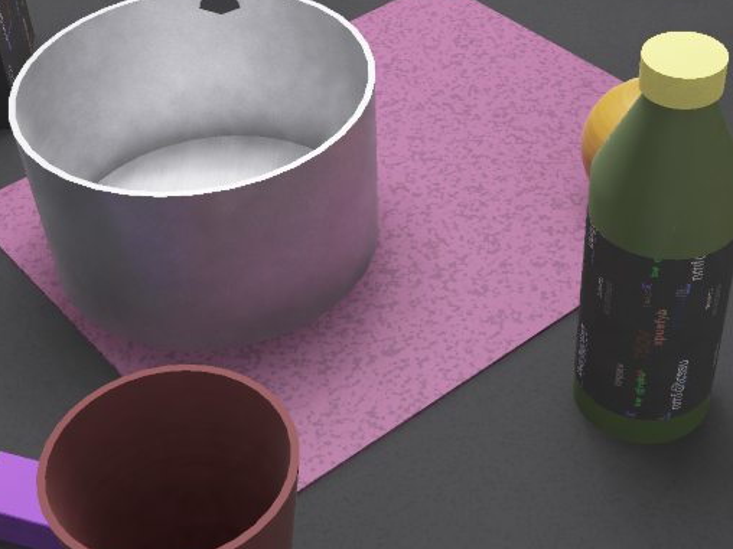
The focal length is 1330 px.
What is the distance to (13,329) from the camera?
2.098ft

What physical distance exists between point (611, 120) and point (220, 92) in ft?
0.695

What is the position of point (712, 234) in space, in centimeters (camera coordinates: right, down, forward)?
(12.7, -1.5, 49.3)

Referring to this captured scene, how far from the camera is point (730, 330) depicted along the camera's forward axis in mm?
616

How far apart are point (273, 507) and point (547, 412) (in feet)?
0.613

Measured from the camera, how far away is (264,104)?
718mm

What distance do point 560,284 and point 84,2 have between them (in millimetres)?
398

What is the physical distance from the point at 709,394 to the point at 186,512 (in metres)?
0.225

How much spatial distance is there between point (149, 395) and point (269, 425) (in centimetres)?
4.7

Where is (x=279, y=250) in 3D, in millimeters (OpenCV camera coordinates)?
(-39, -11, 589)

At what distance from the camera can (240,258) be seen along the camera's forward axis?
583 millimetres

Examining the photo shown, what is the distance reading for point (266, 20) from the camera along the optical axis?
2.239 feet

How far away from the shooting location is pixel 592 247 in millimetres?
522

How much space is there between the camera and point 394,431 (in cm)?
58.1

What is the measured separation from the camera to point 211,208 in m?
0.560

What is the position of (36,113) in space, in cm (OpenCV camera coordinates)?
(-16.0, -7.8, 64.3)

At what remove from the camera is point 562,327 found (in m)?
0.623
